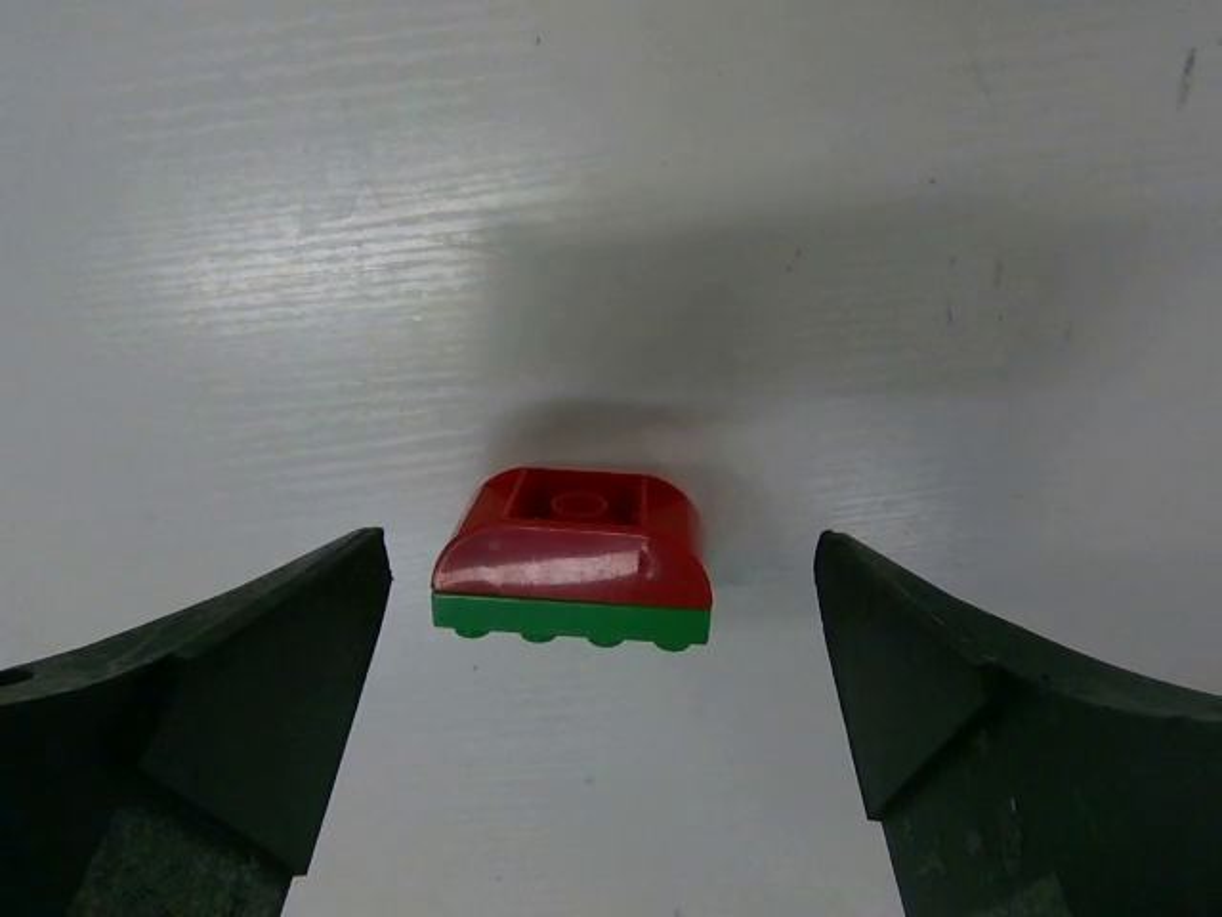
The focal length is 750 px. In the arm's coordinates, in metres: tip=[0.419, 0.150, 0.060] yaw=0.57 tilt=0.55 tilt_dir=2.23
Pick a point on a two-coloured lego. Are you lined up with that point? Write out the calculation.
Two-coloured lego: pixel (573, 560)
Spot straight below the gripper: (605, 520)
Gap right in the picture: about -0.006 m
Gap up in the picture: about -0.008 m
Picture right, in the arm's axes = (cos(yaw), sin(yaw)) = (cos(0.57), sin(0.57)) = (0.842, 0.540)
Picture up, in the arm's axes = (-sin(yaw), cos(yaw)) = (-0.540, 0.842)
Move = gap right * picture right + gap up * picture up = -0.006 * (0.842, 0.540) + (-0.008) * (-0.540, 0.842) = (-0.001, -0.010) m
Target = tip + move = (0.419, 0.150) + (-0.001, -0.010) = (0.418, 0.140) m
Distance to move = sqrt((-0.001)^2 + (-0.010)^2) = 0.010 m
Lined up (within 0.02 m)? 0.010 < 0.02, so yes
